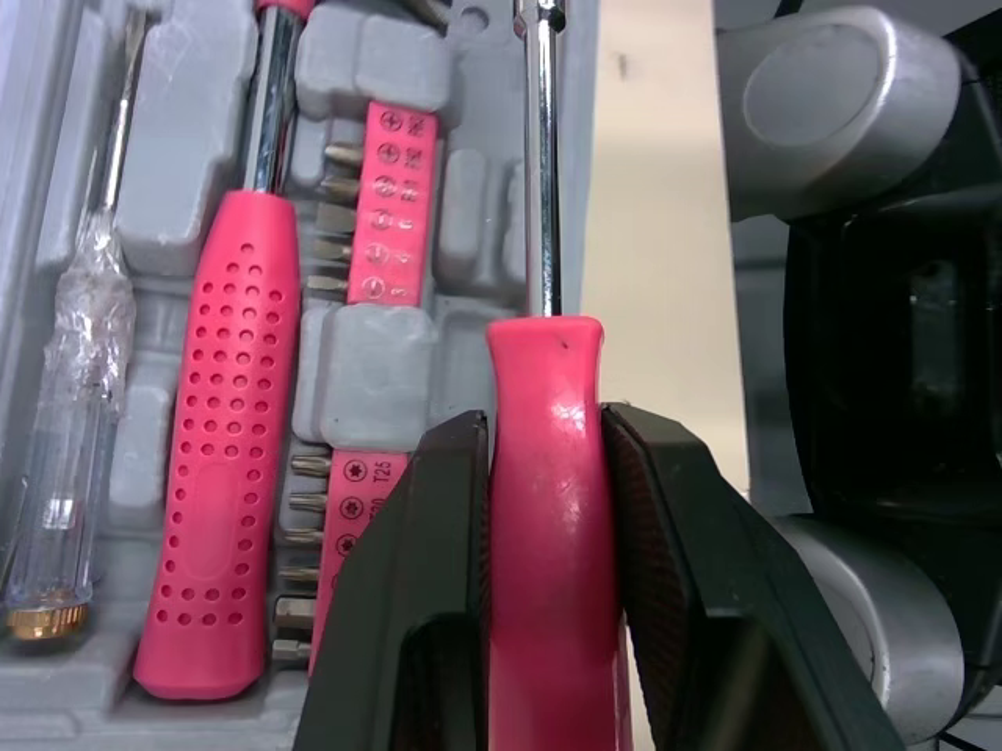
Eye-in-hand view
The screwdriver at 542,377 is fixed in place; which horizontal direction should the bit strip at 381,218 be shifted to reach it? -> Right
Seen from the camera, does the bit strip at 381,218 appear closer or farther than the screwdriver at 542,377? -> Farther
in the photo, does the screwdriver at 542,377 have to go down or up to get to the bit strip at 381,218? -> Up
